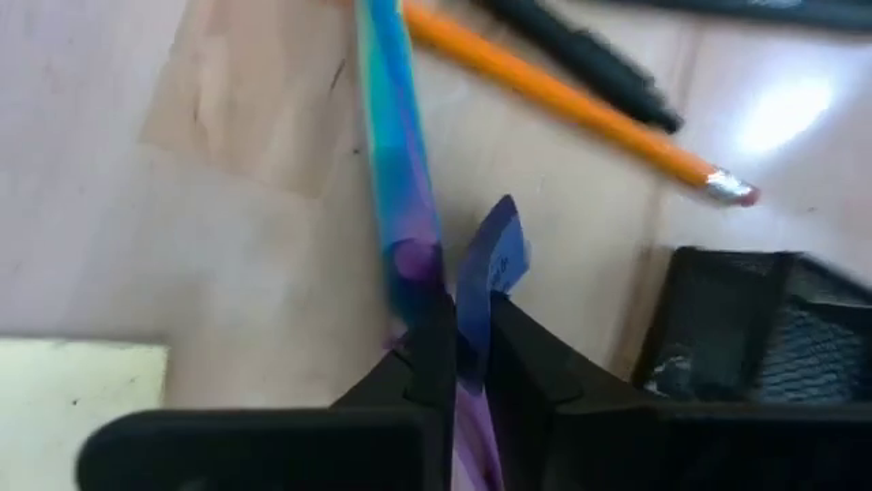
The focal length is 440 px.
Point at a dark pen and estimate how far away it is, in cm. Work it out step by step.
Position in the image: (586, 56)
Edges: (569, 73), (597, 35)
Apparent size = √((597 − 569)² + (73 − 35)²) = 47 px
Physical size ≈ 1.5 cm
Distance from the camera = focal length × physical size / apparent size = 440 × 1.5 / 47 = 14.0 cm
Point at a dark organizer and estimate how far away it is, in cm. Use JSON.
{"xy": [763, 343], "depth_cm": 11.5}
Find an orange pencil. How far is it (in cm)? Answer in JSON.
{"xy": [572, 101], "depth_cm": 13.0}
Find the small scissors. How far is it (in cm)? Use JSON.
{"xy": [398, 164], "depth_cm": 11.1}
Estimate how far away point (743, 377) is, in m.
0.12
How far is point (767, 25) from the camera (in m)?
0.16
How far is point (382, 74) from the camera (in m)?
0.11
